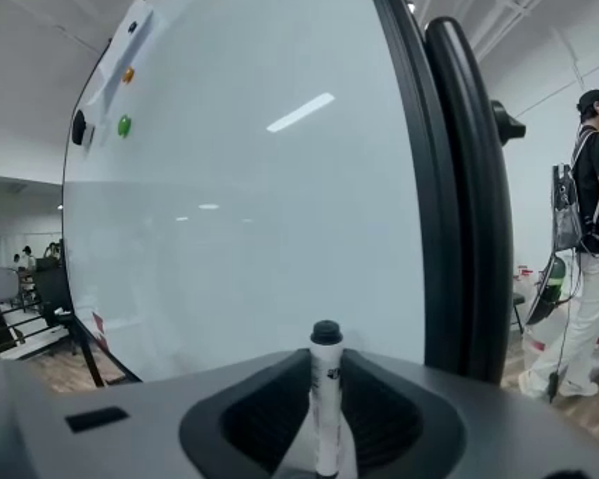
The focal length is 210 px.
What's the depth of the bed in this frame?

No bed in this image.

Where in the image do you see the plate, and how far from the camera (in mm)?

Not visible.

At what distance from the camera does the spot at pixel column 397, row 302 appear?

96 mm.

Locate the whiteboard marker and estimate the distance from the camera (mm).

column 325, row 399, 99 mm

